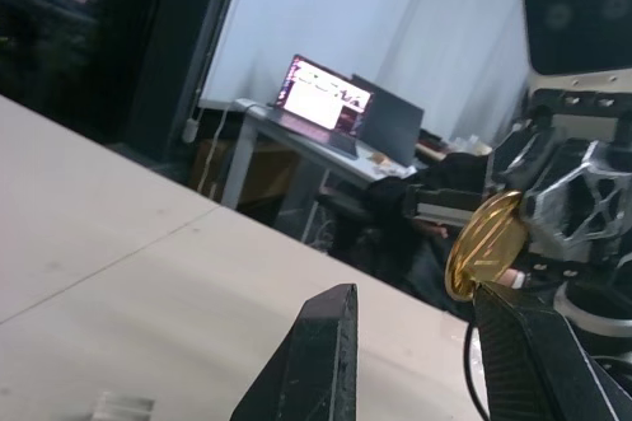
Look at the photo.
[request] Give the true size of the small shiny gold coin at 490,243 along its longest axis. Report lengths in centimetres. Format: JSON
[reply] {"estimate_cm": 2.4}
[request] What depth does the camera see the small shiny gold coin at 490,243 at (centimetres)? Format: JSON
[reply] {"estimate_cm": 9.9}
